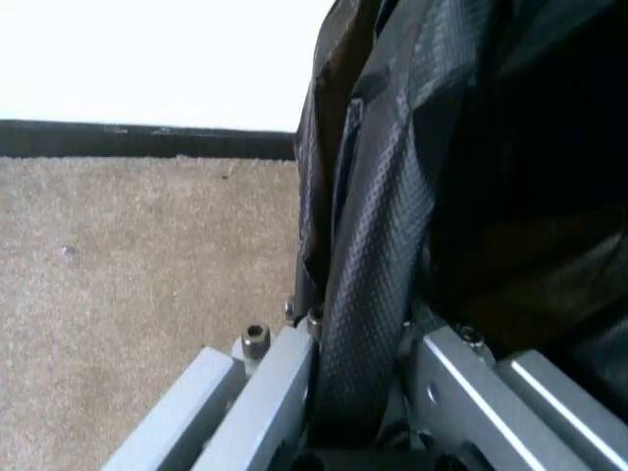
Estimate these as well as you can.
Please report how much more distance separates the camera from the surface at (100, 156) than from the surface at (128, 89).
A: 14.5 centimetres
B: 29.2 centimetres
C: 7.2 centimetres
D: 58.6 centimetres
C
Say which is more distant from the camera: the surface at (183, 259) or the surface at (294, 41).
A: the surface at (183, 259)
B: the surface at (294, 41)
A
Need depth of the surface at (105, 324) from the camera.
A: 139.4 centimetres
B: 24.3 centimetres
C: 43.6 centimetres
D: 77.9 centimetres
C
What's the straight distance from the surface at (34, 293) over to the surface at (128, 89)?
A: 49.4 centimetres
B: 100.2 centimetres
C: 12.1 centimetres
D: 24.4 centimetres
D
